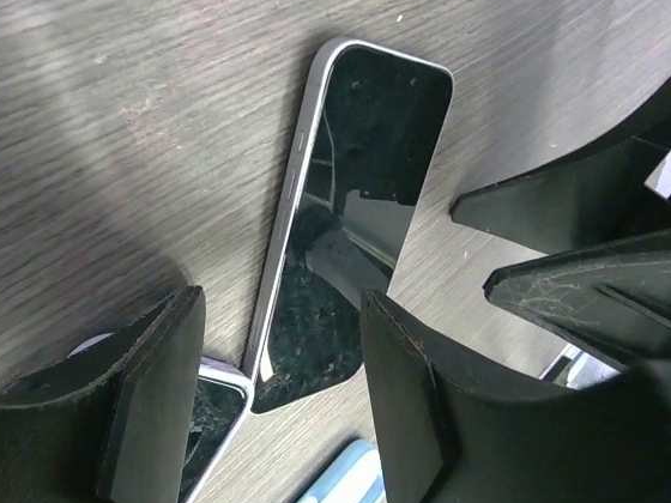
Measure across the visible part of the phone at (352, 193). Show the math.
True span ~ 14.3 cm
Endpoints: (302, 397), (389, 49)
Apparent span = sqrt((389 - 302)**2 + (397 - 49)**2) = 359 px
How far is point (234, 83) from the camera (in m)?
0.13
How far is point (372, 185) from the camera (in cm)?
17.7
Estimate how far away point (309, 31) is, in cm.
14.2
